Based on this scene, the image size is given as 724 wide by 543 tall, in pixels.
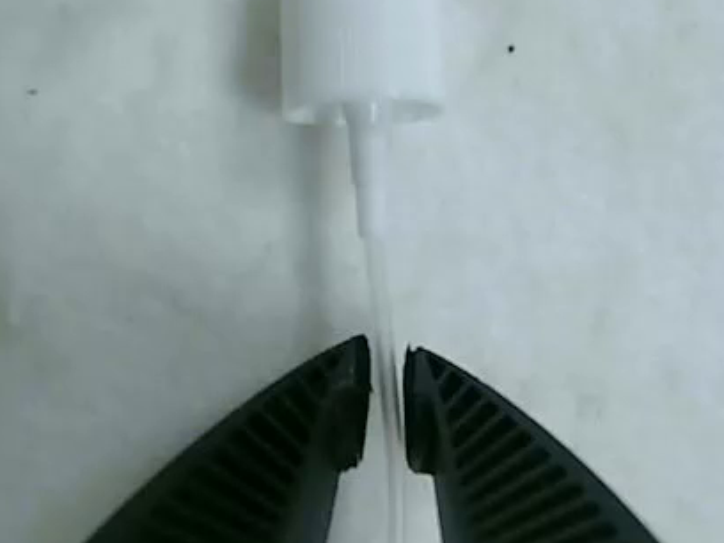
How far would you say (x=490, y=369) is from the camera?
142mm

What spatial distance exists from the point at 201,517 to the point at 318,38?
69 millimetres

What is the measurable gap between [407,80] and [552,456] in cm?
5.9

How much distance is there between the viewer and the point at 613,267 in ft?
0.477

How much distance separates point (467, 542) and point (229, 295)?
0.060 metres

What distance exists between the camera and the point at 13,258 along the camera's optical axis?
128 millimetres

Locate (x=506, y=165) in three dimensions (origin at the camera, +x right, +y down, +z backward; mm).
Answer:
(26, -19, -141)

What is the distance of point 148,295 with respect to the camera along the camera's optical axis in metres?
0.132

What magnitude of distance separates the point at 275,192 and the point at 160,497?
5.5 cm

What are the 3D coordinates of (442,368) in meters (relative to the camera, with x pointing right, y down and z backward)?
(0.013, 0.015, -0.124)

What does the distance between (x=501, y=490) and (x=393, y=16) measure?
7.0 centimetres

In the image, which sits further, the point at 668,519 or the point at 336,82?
the point at 668,519

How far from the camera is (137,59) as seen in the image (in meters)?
0.130

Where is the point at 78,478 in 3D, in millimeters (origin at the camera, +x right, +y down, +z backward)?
(-45, 33, -132)

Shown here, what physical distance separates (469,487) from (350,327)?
0.044m

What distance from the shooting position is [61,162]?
0.129m

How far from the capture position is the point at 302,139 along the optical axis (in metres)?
0.135

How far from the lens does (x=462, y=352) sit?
14.1 centimetres

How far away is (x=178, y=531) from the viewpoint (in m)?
0.094
